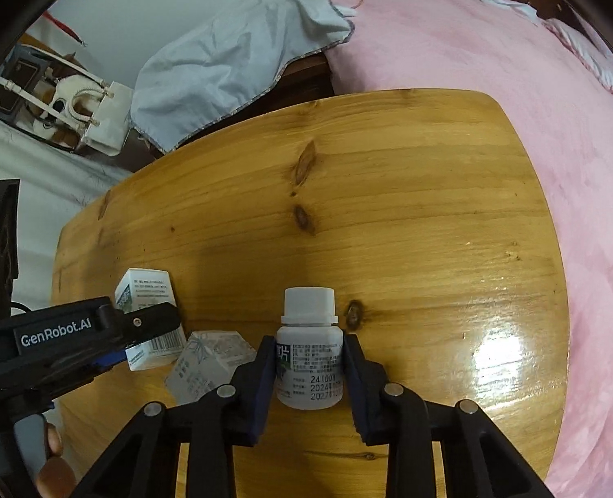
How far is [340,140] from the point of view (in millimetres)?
159

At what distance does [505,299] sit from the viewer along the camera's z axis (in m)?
0.103

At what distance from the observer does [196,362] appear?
0.102 m

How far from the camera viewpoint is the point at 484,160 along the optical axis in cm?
12.6

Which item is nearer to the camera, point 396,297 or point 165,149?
point 396,297

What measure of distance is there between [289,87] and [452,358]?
24.19 inches

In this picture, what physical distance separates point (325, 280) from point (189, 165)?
0.532 feet

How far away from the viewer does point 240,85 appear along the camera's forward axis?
1.500 feet

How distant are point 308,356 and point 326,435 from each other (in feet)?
0.200

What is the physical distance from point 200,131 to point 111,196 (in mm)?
369

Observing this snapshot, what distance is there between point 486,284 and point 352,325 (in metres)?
0.078

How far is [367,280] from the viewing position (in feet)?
0.422

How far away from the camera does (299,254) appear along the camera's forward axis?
14.4cm

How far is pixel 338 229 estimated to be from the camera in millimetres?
141

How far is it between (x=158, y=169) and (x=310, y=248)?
0.189 m

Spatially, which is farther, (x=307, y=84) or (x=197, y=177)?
(x=307, y=84)

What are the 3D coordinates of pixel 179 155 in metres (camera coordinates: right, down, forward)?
(-0.122, -0.094, 0.210)

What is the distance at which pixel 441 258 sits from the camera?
120 mm

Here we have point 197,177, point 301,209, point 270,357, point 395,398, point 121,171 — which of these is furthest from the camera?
point 121,171

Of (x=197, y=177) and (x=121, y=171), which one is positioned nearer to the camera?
(x=197, y=177)

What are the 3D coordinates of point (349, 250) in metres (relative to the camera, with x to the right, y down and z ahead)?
(0.023, 0.001, 0.136)

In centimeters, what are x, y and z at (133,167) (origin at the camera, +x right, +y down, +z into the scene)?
(-65.5, -33.1, 75.8)

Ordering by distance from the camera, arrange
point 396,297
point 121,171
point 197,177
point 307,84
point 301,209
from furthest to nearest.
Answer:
point 121,171 > point 307,84 > point 197,177 > point 301,209 > point 396,297
